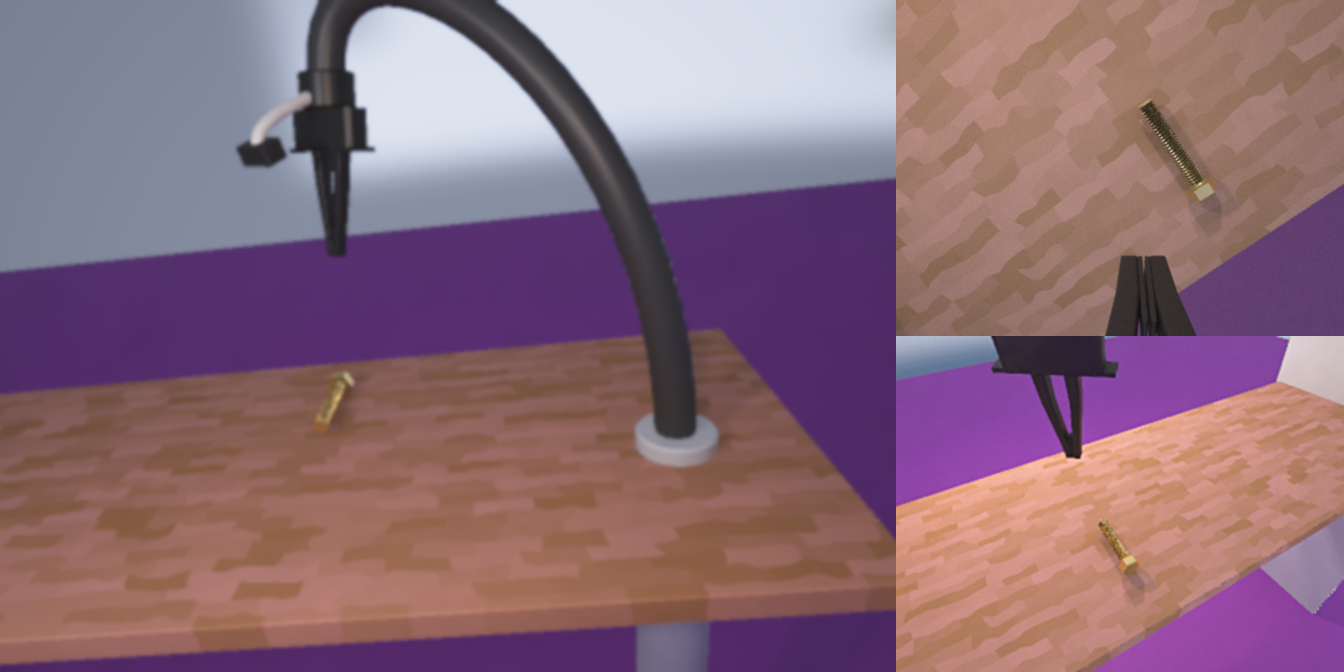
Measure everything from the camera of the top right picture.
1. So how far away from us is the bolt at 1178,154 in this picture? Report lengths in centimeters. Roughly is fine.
33
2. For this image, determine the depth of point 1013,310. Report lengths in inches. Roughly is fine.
16
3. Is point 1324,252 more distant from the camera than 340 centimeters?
no
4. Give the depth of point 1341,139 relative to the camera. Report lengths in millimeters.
348
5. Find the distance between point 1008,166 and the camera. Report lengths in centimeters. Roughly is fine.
37
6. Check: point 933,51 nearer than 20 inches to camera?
yes
